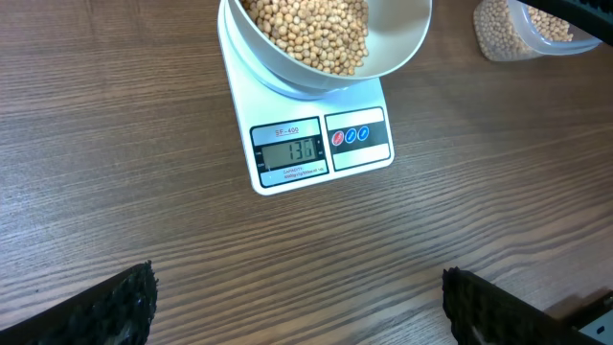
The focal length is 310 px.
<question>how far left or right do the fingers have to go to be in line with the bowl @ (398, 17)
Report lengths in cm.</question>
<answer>8 to the right</answer>
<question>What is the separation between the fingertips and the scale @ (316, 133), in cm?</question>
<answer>21</answer>
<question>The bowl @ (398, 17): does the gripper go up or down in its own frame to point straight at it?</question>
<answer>up</answer>
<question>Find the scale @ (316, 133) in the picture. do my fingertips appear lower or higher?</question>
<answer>lower</answer>
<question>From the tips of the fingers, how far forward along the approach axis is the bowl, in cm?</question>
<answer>24</answer>
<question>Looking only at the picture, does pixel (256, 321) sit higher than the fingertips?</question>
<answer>no</answer>
